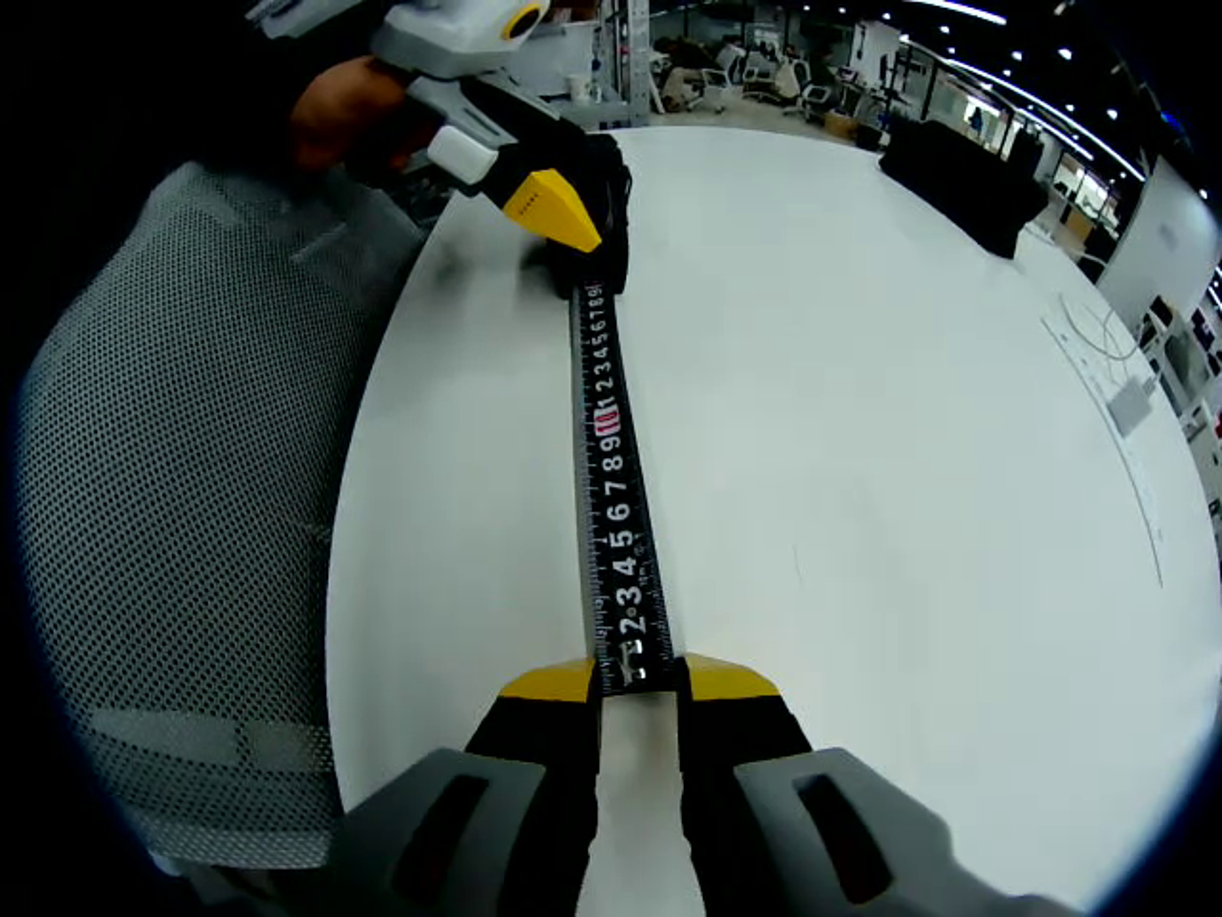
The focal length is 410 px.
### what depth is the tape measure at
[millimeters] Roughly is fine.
125 mm

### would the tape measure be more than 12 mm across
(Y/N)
Y

